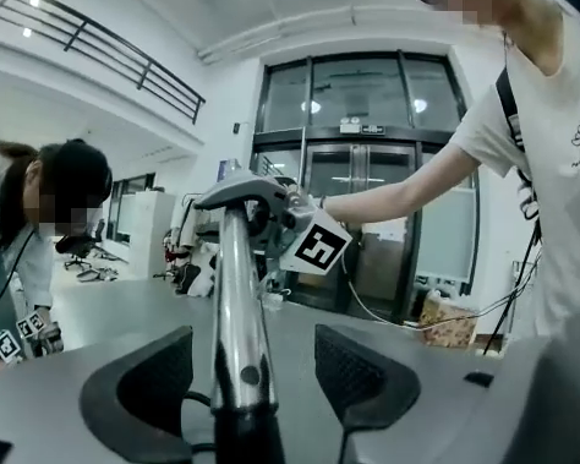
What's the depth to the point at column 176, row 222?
About 275.0 cm.
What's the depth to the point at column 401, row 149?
About 251.3 cm.
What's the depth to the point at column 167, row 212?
About 314.9 cm.
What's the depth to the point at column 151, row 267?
About 289.8 cm.
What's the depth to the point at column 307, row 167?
About 292.1 cm.
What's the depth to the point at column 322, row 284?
About 275.5 cm.
